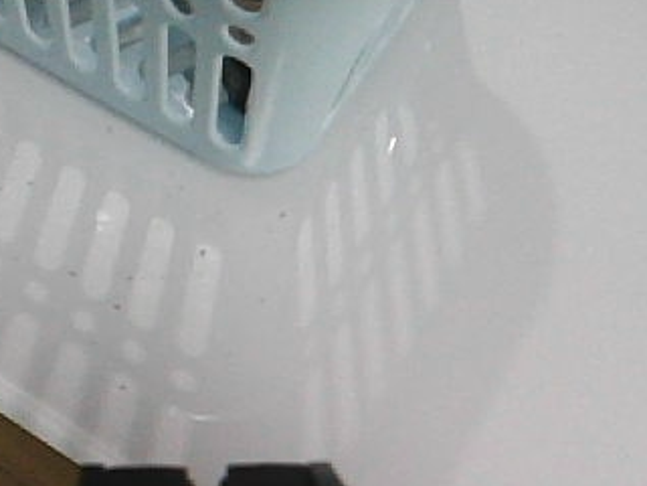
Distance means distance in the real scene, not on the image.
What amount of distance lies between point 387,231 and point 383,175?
24 millimetres

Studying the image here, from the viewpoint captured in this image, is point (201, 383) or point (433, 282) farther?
point (433, 282)

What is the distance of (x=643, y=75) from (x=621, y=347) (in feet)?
0.40

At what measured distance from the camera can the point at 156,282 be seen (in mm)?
342

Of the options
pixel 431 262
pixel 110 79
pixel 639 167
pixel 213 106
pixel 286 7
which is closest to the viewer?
pixel 286 7

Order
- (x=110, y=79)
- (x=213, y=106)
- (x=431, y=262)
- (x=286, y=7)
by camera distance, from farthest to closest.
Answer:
(x=431, y=262) → (x=110, y=79) → (x=213, y=106) → (x=286, y=7)

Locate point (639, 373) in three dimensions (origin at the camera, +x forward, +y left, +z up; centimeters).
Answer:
(36.3, -10.8, -4.5)

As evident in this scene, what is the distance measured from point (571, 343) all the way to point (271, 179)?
0.394ft

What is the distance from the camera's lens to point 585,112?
410 millimetres

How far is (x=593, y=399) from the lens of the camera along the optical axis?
355 millimetres

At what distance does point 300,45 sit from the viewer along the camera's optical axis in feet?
0.91

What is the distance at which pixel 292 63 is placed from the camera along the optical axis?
28.6 cm

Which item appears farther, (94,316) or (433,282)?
(433,282)

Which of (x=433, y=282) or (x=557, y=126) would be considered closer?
(x=433, y=282)

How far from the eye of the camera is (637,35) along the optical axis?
0.43 m

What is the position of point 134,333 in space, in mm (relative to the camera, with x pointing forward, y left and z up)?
(332, 64, -31)

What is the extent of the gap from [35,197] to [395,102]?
144 mm

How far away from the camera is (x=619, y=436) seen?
35.1 centimetres

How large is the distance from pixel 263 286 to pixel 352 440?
61mm

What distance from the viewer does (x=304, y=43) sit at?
0.28 m

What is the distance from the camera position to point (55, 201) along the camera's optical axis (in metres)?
0.35

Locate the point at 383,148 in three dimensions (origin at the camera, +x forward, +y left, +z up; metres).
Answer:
(0.385, -0.022, 0.036)

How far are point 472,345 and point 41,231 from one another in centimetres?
15.6
